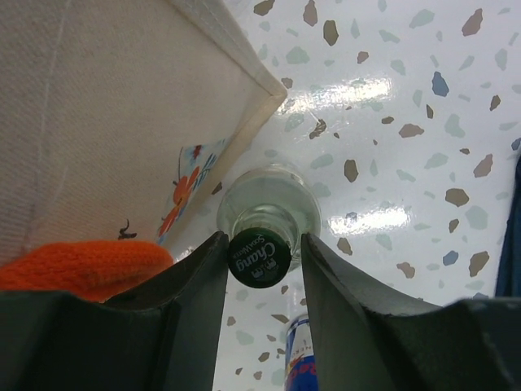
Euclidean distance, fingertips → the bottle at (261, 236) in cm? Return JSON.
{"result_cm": 1.9}
